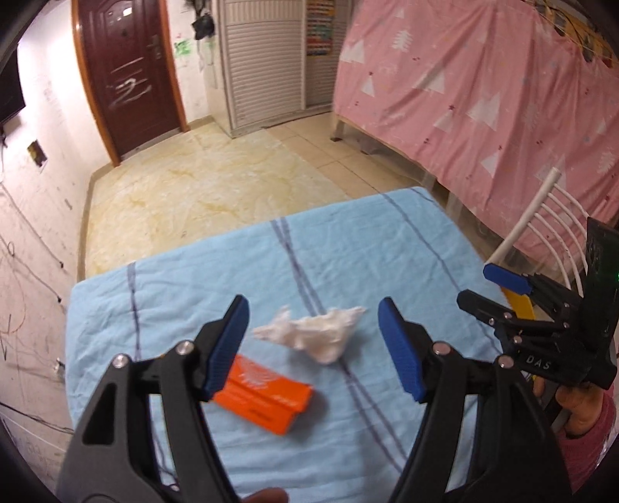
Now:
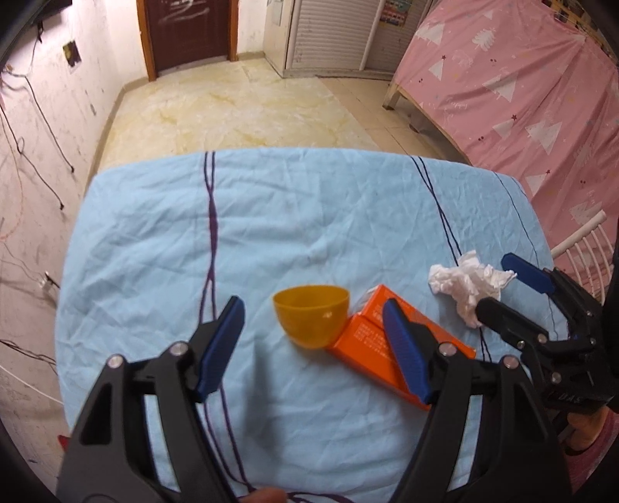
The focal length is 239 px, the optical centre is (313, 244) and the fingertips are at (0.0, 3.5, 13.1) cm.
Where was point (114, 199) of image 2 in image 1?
[84, 305]
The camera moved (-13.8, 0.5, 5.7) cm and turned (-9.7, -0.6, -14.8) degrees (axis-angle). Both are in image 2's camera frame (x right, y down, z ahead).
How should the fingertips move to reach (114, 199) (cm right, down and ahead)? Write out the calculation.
Same point in image 1: (84, 305)
Lens distortion: too large to triangulate
Depth: about 14.9 cm
Right of the camera: about -17.1 cm
Down from the camera: about -3.8 cm
Offset = (right, down, depth) - fingertips = (-17.1, -3.8, 14.9) - (0.0, 3.5, 13.1) = (-17.1, -7.3, 1.8) cm
Is that point where the fingertips would close? no
